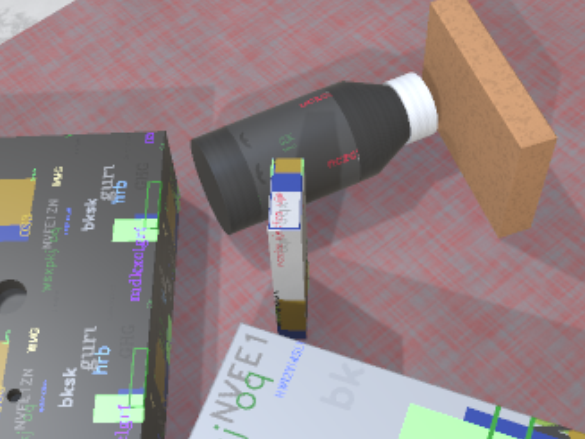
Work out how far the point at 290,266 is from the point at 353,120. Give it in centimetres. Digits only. 9
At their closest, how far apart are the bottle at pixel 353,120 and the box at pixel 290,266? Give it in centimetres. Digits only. 2
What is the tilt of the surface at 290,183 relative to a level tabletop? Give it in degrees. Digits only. 1
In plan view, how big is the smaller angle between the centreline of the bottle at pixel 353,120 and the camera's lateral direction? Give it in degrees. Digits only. 25
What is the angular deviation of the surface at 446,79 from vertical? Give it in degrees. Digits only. 0
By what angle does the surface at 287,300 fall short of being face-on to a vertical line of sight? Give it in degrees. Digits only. 90
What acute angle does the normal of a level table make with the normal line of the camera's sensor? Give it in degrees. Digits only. 34
